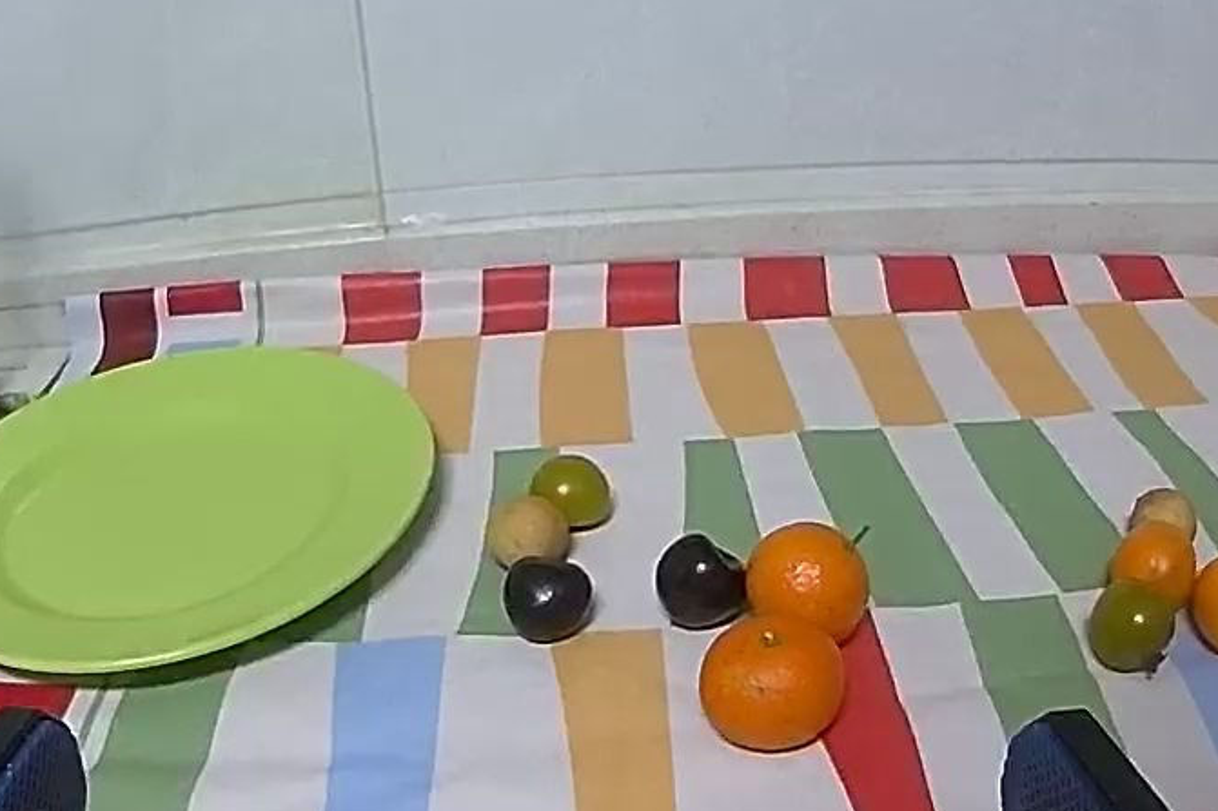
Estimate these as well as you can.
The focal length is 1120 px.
Operator: need width of the small orange @ 772,677
In cm, please.
Robot: It measures about 4.1 cm.
Operator: Given the small orange @ 772,677 and the green plate, return the one closer to the camera.
Robot: It's the small orange.
